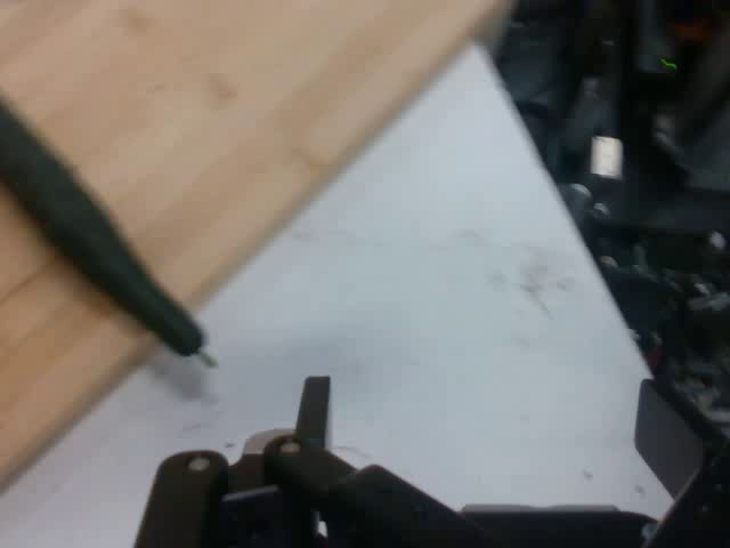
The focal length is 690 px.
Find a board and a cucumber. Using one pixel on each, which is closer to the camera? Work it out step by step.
Board: at (228, 125), depth ≈ 40.1 cm
Cucumber: at (81, 233), depth ≈ 35.7 cm
Compare the depths: 35.7 < 40.1
Closer: cucumber
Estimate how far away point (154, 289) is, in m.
0.358
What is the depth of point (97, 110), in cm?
40.3
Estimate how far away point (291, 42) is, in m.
0.418
